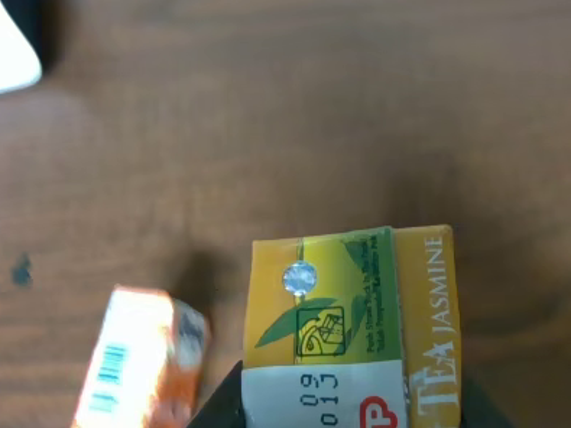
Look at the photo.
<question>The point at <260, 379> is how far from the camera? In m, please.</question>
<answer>Roughly 0.074 m</answer>
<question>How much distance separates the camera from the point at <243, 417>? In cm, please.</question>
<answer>Roughly 7.2 cm</answer>
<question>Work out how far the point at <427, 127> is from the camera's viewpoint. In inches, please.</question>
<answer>Roughly 9.9 in</answer>
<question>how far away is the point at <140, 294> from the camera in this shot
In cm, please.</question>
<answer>Roughly 18.0 cm</answer>
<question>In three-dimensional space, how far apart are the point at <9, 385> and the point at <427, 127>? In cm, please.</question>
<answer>Roughly 24.1 cm</answer>
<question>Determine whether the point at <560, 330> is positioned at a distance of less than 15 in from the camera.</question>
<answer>Yep</answer>
